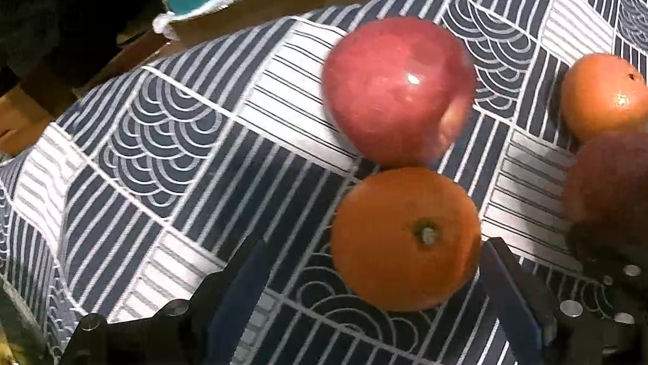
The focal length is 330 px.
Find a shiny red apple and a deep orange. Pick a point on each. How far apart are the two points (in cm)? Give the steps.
Shiny red apple: at (397, 90), depth ~ 12.6 cm
Deep orange: at (405, 239), depth ~ 11.6 cm
Difference across the image ~ 5.5 cm
Depth difference = 12.6 - 11.6 = 1.0 cm
Total distance = sqrt(difference across the image**2 + depth difference**2) = sqrt(5.5**2 + 1.0**2) = 5.6 cm
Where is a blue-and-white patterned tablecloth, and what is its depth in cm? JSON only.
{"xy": [160, 133], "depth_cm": 16.6}
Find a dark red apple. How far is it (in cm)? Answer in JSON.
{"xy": [624, 198], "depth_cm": 11.3}
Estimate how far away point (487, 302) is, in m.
0.155
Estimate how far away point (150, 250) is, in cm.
14.3
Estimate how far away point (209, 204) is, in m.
0.160
